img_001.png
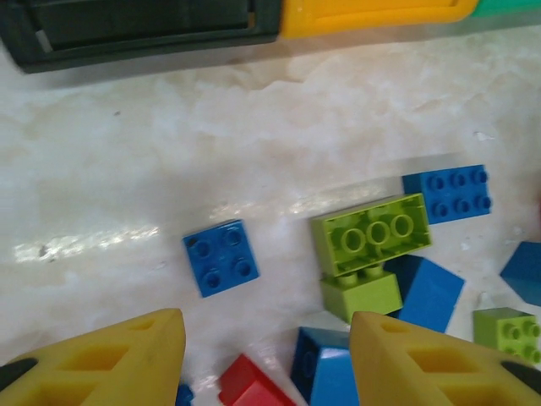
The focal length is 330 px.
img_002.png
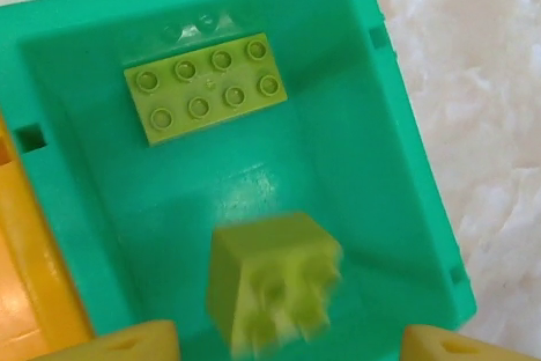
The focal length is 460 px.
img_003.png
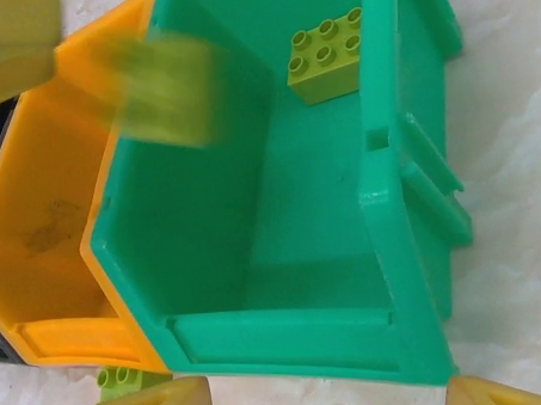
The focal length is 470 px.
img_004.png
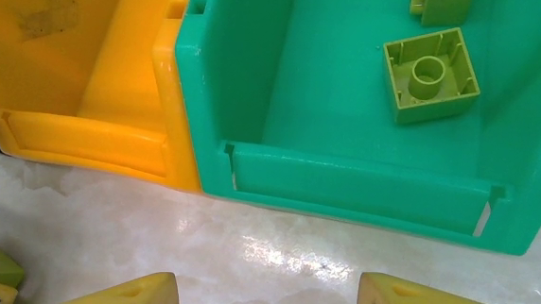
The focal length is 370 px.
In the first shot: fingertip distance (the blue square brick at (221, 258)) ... 3.0in
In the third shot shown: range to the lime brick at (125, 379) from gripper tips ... 6.9in
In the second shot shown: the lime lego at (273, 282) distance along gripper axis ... 0.8in
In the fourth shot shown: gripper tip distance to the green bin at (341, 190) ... 2.1in
